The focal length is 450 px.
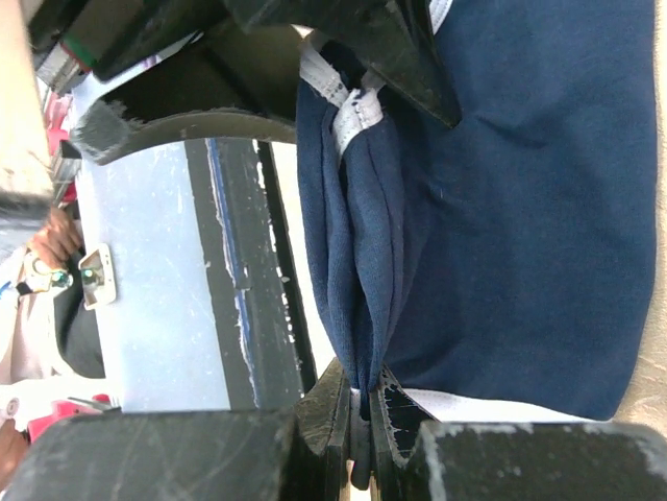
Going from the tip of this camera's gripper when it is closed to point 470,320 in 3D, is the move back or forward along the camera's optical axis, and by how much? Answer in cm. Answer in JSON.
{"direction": "forward", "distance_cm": 2.8}

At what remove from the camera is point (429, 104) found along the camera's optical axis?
155mm

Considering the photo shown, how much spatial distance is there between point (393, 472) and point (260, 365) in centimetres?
29.3

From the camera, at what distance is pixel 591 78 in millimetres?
137

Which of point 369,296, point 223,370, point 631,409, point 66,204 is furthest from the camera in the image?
point 66,204

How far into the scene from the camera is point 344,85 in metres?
0.14

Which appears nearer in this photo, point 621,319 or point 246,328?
point 621,319

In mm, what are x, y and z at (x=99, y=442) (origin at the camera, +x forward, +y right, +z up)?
(34, -17, -14)

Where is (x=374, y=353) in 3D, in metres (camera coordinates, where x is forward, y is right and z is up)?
(0.118, 0.011, -0.027)

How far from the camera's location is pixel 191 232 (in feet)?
1.39

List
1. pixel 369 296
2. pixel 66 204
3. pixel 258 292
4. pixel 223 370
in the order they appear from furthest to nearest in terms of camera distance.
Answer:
pixel 66 204 → pixel 223 370 → pixel 258 292 → pixel 369 296

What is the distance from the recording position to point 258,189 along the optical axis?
32.9 centimetres

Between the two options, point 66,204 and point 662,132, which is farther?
point 66,204

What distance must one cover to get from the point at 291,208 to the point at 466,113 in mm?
158

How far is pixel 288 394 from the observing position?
0.33 meters

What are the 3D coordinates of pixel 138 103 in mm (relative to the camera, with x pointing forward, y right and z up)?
(119, -50, 37)

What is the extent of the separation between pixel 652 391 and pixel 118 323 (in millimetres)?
657

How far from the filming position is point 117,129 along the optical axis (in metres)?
0.12

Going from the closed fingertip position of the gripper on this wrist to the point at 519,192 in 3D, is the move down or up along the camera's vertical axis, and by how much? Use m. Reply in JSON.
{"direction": "up", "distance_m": 0.059}

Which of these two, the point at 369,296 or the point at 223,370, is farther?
the point at 223,370

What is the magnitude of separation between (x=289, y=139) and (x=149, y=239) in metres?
0.40

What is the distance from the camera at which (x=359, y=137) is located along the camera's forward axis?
133 millimetres

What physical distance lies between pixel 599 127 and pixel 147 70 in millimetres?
135

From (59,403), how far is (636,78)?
1087mm

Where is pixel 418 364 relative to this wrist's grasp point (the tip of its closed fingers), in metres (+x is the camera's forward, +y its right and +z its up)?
(0.038, 0.026, -0.009)

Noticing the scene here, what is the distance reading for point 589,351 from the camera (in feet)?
0.48

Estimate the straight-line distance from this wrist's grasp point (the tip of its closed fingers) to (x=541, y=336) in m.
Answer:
0.07
